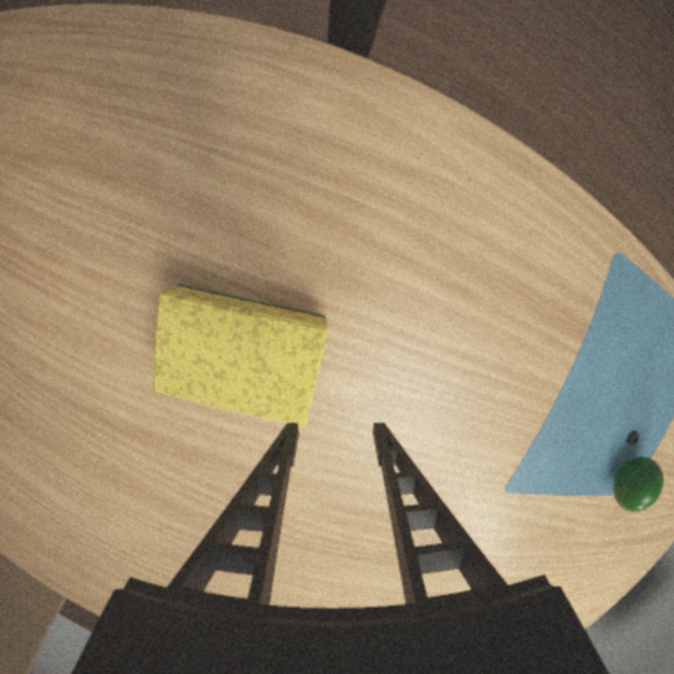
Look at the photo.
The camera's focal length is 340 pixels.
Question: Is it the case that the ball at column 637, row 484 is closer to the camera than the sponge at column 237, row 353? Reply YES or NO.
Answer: NO

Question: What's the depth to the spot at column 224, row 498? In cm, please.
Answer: around 25.8 cm

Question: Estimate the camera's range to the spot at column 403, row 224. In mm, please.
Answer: around 201 mm

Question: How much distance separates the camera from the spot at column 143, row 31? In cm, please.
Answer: around 14.6 cm

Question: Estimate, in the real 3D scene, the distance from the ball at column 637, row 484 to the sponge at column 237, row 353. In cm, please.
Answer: around 40.9 cm

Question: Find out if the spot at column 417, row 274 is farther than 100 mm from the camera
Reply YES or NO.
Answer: YES

